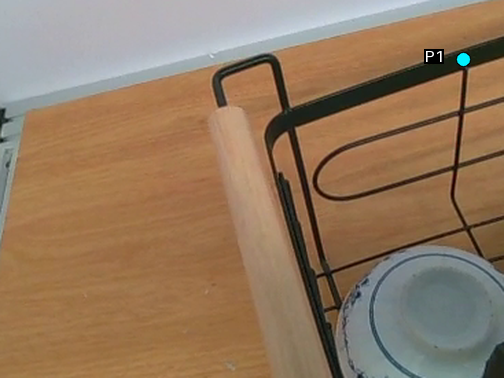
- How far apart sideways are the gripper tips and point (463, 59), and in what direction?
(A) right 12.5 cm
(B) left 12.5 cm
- A
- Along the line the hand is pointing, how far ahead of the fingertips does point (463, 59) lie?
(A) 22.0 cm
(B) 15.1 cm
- A
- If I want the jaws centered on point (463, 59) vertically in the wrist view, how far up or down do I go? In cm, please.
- Up 0.3 cm
